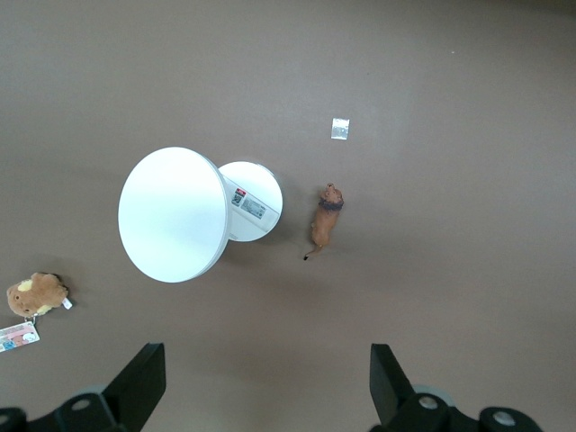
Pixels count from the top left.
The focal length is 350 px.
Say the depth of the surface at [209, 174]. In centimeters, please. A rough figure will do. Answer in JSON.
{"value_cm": 28}
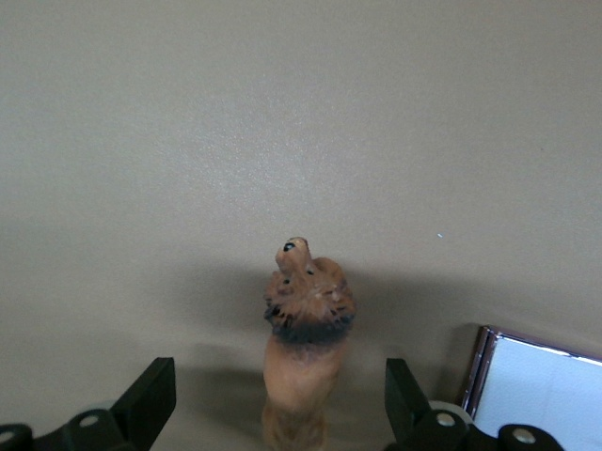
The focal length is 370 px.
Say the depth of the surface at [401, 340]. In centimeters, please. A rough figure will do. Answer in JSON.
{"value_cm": 19}
